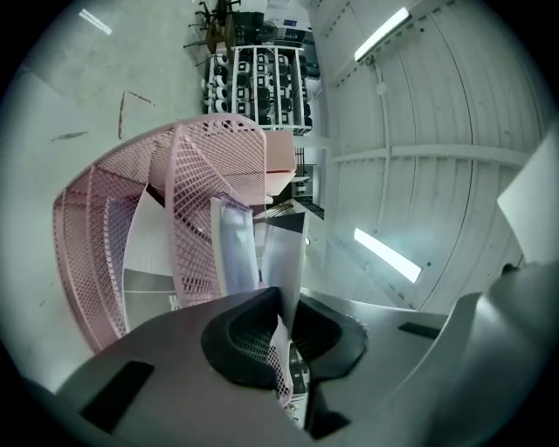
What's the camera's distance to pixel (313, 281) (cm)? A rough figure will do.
351
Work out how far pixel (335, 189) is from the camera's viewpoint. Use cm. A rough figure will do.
303
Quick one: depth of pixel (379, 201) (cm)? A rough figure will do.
183
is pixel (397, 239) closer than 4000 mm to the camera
yep
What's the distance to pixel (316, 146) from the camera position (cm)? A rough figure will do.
267
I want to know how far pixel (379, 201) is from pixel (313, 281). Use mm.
2713
